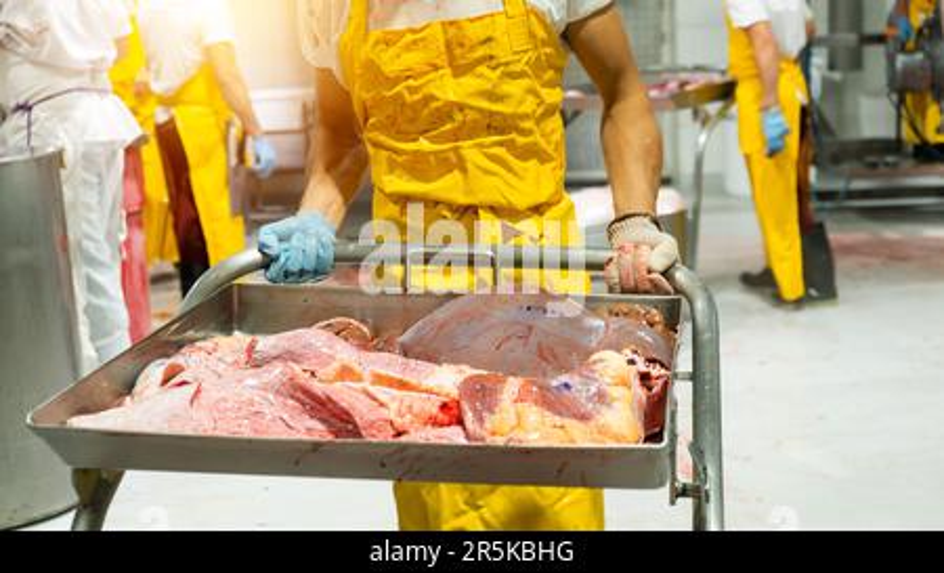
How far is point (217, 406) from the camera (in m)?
1.631
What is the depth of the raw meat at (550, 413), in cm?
161.3
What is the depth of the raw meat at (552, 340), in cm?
192.0
